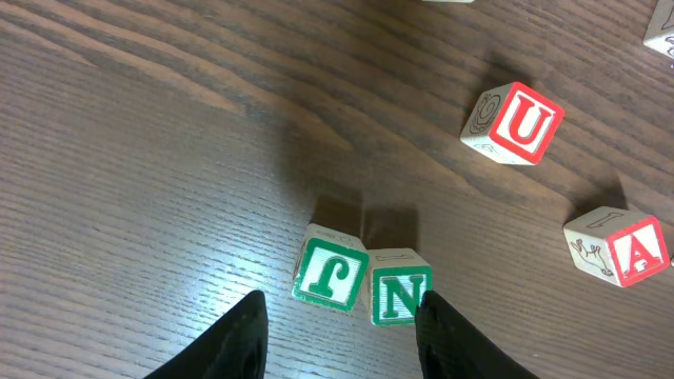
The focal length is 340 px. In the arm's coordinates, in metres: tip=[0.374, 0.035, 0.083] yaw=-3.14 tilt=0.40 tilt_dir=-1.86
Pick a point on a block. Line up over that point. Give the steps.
Block: at (621, 247)
Where the gripper would land: (320, 254)
Gap right in the picture ≈ 0.154 m
Gap up in the picture ≈ 0.000 m
Picture right, in the arm's axes = (cos(yaw), sin(yaw)) = (cos(-3.14), sin(-3.14)) = (-1.000, -0.002)
Picture up, in the arm's axes = (-sin(yaw), cos(yaw)) = (0.002, -1.000)
Move = gap right × picture right + gap up × picture up = 0.154 × (-1.000, -0.002) + 0.000 × (0.002, -1.000) = (-0.154, 0.000) m
New position = tip + move = (0.374, 0.035) + (-0.154, 0.000) = (0.220, 0.035) m
Distance to move = √((-0.154)² + 0.000²) = 0.154 m
Lined up before the move (within 0.02 m)? 0.154 ≥ 0.02, so no
